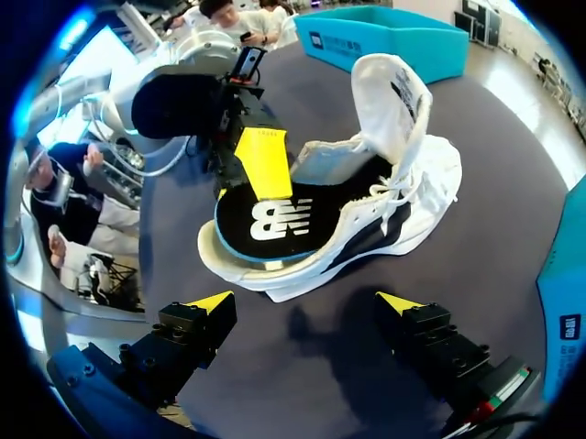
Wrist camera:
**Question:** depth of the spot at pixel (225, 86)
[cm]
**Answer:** Its depth is about 11.9 cm.

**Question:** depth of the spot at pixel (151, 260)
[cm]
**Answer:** Its depth is about 32.3 cm.

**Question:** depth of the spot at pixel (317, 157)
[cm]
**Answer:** Its depth is about 13.6 cm.

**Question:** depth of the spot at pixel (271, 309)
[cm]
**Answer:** Its depth is about 21.4 cm.

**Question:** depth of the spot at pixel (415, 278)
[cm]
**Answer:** Its depth is about 17.3 cm.

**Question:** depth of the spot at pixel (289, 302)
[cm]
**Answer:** Its depth is about 21.0 cm.

